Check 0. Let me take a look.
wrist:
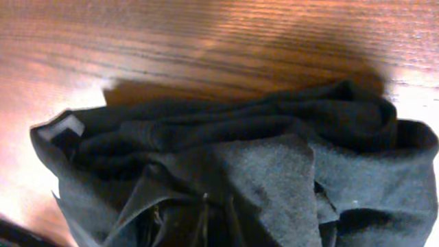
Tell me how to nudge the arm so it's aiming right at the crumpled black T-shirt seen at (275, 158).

2.4 cm right / 1.9 cm up

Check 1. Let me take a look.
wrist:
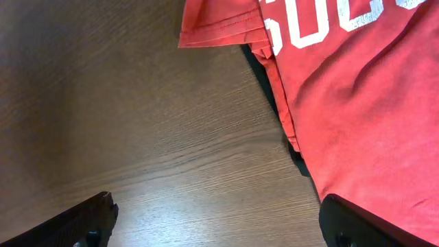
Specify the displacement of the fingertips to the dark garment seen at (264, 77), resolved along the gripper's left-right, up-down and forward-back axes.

4.4 cm right / 2.2 cm up / 14.2 cm forward

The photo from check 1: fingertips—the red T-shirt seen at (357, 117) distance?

14.1 cm

